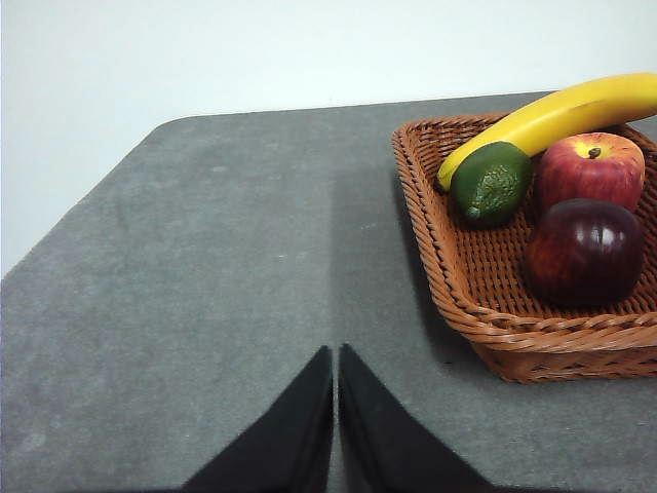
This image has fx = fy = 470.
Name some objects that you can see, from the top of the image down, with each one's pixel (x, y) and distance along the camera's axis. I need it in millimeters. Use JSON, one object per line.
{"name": "yellow banana", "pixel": [595, 104], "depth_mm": 372}
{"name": "red apple", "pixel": [608, 166], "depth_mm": 303}
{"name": "green avocado", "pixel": [487, 189], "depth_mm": 338}
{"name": "dark red apple", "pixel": [581, 252], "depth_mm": 254}
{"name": "brown wicker basket", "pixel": [477, 283], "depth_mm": 311}

